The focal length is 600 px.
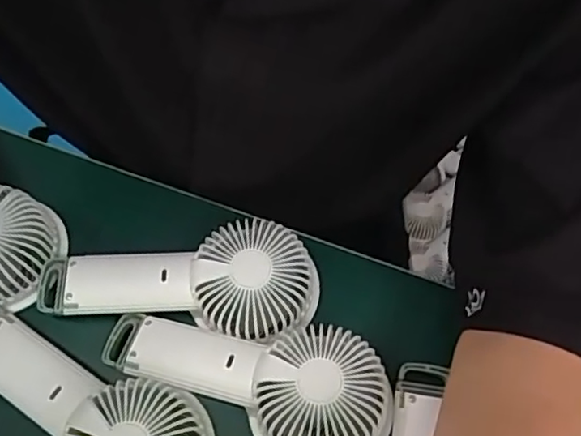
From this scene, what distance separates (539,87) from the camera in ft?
0.917

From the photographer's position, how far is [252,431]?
381 mm

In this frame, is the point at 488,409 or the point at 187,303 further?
the point at 187,303

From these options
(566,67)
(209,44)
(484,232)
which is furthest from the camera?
(484,232)

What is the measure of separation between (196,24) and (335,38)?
6.7 cm

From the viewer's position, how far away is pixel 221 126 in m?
0.355

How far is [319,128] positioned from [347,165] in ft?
0.134

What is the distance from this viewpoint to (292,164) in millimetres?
381

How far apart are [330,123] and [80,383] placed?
0.714ft

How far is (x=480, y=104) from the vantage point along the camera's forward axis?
30.1cm

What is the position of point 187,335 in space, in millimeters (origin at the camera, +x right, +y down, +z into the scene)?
(-66, 75, 388)

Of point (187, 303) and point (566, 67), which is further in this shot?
point (187, 303)

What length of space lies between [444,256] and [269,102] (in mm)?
668

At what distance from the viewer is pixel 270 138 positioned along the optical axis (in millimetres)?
356

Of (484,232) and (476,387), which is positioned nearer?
(476,387)

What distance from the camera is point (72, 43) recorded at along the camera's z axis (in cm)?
30.3

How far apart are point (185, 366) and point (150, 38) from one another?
0.199 meters

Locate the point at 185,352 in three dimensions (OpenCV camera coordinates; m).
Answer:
(-0.067, 0.085, 0.383)

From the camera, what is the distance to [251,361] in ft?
1.222

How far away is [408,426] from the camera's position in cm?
36.5

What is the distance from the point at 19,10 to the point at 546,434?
12.04 inches

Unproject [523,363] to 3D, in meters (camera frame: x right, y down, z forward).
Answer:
(0.111, 0.069, 0.286)

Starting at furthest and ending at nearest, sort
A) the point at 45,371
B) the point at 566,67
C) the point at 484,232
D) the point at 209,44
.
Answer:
the point at 45,371
the point at 484,232
the point at 209,44
the point at 566,67
